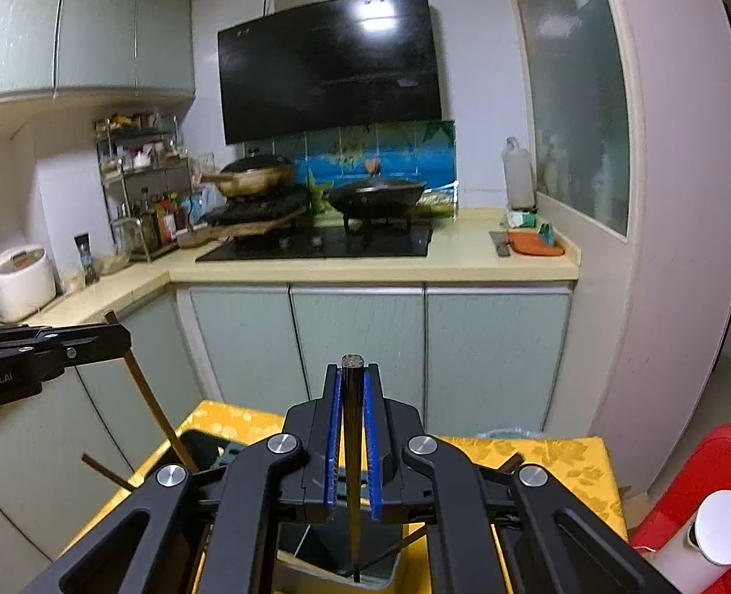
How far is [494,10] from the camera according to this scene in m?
0.951

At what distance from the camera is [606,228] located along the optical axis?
23.42 inches

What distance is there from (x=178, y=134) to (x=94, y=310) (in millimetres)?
1026

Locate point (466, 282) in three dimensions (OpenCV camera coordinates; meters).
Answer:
(0.248, -0.034, 0.846)

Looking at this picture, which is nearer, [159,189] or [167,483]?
[167,483]

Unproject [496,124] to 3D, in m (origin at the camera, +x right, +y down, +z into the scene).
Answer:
(0.495, -0.639, 1.149)

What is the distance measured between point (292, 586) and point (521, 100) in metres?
1.462

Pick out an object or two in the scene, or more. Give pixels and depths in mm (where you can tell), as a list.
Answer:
- white bottle [712, 534]
- black chopstick [353, 465]
- holder [378, 589]: 189 mm

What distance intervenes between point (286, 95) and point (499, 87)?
0.797 metres

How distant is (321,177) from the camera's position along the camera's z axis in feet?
4.525

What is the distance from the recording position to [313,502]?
0.208 feet

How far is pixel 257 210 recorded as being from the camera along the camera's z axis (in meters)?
1.040

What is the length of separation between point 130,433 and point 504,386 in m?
1.120

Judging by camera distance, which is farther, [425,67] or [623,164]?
[425,67]

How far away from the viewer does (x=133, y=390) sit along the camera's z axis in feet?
2.878

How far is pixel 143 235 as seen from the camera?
112.4 cm

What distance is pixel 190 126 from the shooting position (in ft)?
4.530

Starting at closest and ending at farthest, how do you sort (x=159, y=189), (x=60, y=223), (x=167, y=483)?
1. (x=167, y=483)
2. (x=60, y=223)
3. (x=159, y=189)
